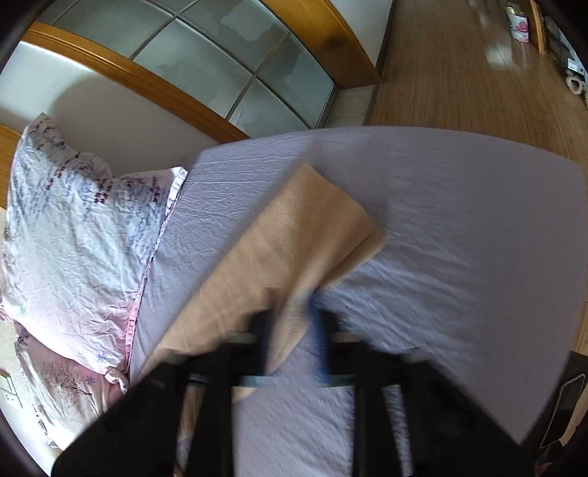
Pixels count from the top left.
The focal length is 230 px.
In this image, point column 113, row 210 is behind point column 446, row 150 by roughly 13.9 cm.
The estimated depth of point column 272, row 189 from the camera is 20.8 cm.
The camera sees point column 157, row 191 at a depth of 31.7 cm.
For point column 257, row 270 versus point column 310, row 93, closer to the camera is point column 257, row 270.
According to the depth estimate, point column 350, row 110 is 114.9 cm from the camera.
